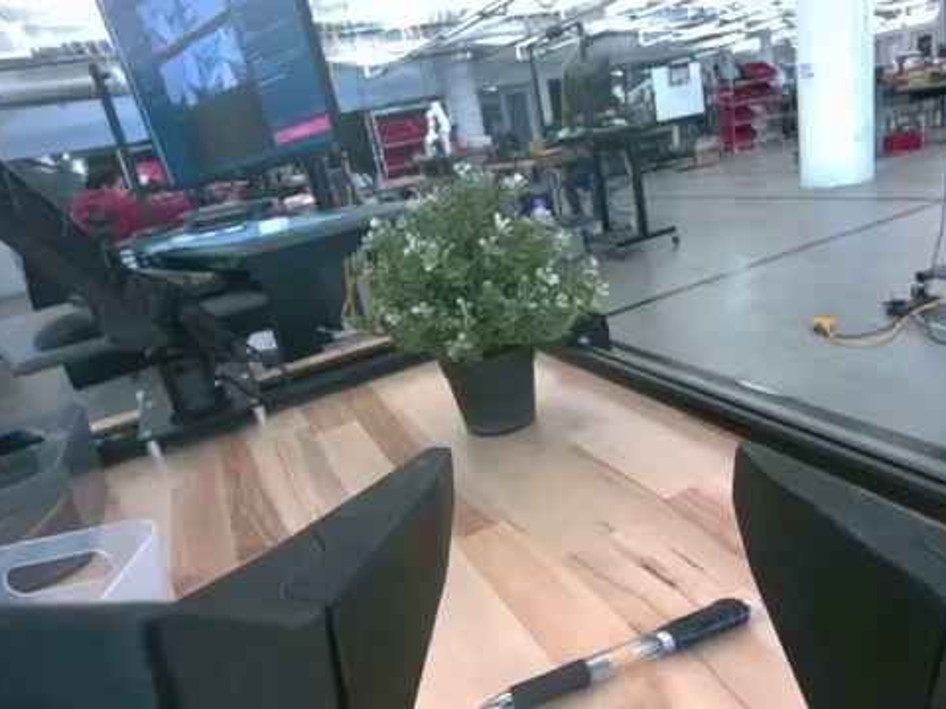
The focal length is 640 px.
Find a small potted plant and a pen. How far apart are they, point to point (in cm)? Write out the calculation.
Small potted plant: pixel (483, 288), depth ~ 46.8 cm
Pen: pixel (730, 611), depth ~ 31.3 cm
Gap in the image plane ~ 22.0 cm
Depth gap = 46.8 - 31.3 = 15.5 cm
Total distance = sqrt(gap in the image plane**2 + depth gap**2) = sqrt(22.0**2 + 15.5**2) = 26.9 cm
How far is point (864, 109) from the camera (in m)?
4.86
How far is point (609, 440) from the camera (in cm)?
51.7
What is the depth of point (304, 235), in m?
1.10
